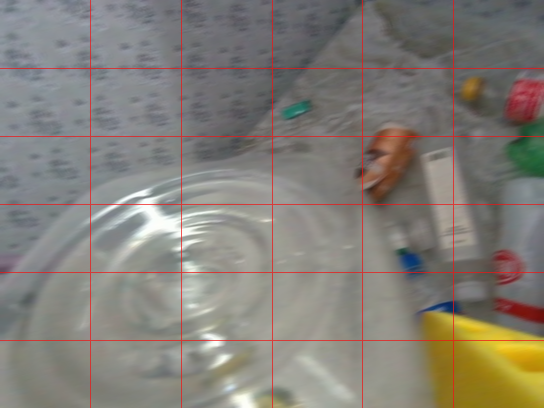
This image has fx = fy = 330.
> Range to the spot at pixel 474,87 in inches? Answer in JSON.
{"result_in": 17.1}
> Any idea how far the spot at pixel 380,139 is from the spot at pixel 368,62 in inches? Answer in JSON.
{"result_in": 8.9}
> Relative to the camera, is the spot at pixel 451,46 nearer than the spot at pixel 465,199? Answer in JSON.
{"result": false}
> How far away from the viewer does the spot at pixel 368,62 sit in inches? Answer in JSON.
{"result_in": 23.8}
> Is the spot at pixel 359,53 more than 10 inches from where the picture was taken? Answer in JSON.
{"result": true}
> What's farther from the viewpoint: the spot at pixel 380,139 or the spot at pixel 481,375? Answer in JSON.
{"result": "spot at pixel 380,139"}
